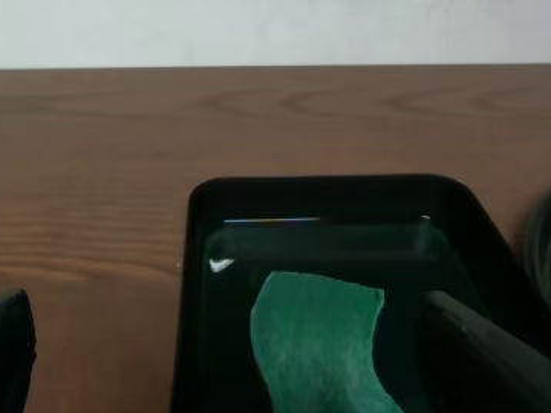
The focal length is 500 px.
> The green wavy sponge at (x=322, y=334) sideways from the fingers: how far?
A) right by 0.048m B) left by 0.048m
A
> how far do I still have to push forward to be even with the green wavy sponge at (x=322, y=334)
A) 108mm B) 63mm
A
